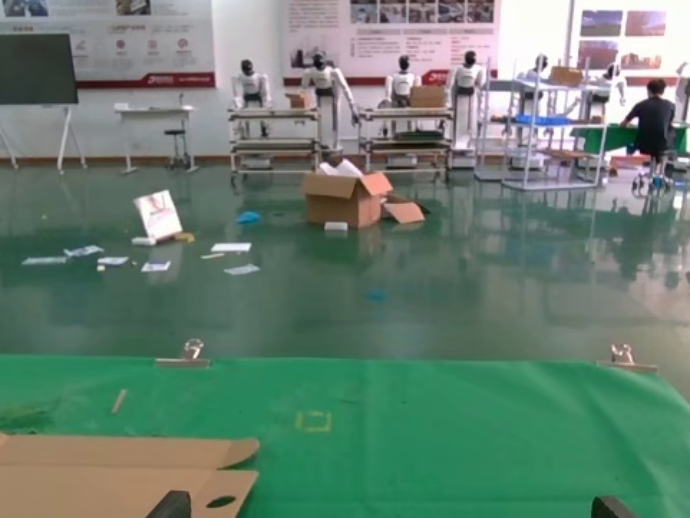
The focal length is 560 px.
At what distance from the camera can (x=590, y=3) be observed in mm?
6190

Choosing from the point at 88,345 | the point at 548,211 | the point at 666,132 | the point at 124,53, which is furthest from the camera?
the point at 124,53

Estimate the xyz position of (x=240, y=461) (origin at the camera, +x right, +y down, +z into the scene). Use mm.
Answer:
(-103, 199, 552)

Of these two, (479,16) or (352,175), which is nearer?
(352,175)

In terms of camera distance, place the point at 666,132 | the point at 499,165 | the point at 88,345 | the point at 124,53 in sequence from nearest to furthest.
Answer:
the point at 88,345, the point at 666,132, the point at 124,53, the point at 499,165

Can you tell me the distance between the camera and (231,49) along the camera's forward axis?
256.08 inches

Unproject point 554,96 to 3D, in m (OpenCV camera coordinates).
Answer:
(2.358, -1.825, 6.276)

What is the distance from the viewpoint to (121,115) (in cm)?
662.2

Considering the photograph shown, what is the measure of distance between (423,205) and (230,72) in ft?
9.643

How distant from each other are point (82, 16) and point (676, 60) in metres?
6.641

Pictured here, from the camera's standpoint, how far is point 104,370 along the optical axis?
0.745 meters

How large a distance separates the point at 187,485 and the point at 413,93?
677.4 centimetres

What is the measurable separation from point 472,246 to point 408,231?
1.963ft

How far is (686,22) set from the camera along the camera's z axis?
6073mm

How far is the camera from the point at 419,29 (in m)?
6.545

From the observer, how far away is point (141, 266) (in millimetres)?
3696

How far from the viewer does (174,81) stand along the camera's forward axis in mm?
6541

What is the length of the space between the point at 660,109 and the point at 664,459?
6138mm

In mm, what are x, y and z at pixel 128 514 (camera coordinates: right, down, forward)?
(-172, 203, 444)

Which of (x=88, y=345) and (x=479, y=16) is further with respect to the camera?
(x=479, y=16)

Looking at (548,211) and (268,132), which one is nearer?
(548,211)

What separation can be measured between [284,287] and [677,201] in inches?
177.58

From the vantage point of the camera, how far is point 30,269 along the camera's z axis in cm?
365.2
